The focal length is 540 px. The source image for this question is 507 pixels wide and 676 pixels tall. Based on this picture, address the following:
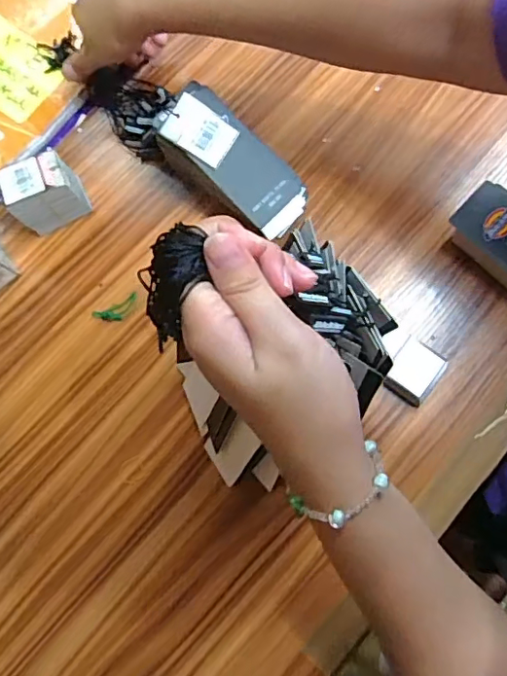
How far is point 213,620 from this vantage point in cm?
40.4

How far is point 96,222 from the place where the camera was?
0.49 meters

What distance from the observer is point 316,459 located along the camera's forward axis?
220 millimetres

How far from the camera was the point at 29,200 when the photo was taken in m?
0.45

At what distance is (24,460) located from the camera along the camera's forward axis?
447 mm

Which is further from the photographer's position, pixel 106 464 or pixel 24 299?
pixel 24 299

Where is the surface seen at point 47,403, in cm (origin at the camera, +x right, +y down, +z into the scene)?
(-16.3, 5.1, 45.6)

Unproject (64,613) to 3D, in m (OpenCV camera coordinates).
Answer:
(-0.134, 0.198, 0.416)

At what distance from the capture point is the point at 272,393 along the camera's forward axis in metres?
0.21

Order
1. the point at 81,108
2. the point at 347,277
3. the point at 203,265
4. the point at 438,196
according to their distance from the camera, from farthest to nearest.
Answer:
the point at 81,108 > the point at 438,196 > the point at 347,277 > the point at 203,265

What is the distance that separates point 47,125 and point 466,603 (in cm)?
50.9

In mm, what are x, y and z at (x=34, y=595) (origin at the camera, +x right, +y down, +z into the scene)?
(-157, 188, 422)

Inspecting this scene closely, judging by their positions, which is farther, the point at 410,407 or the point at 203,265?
the point at 410,407

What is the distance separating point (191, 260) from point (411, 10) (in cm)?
21.8

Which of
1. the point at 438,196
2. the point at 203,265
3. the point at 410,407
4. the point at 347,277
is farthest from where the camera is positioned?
the point at 438,196

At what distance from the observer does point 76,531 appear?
42.8 centimetres

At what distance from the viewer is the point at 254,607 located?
401mm

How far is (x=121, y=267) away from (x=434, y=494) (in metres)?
0.31

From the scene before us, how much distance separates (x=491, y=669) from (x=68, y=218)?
447mm

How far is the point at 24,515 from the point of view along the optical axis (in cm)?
43.6

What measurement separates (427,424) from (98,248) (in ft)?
1.02

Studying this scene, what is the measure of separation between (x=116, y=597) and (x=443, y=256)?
0.36 meters

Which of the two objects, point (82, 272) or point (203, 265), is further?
point (82, 272)
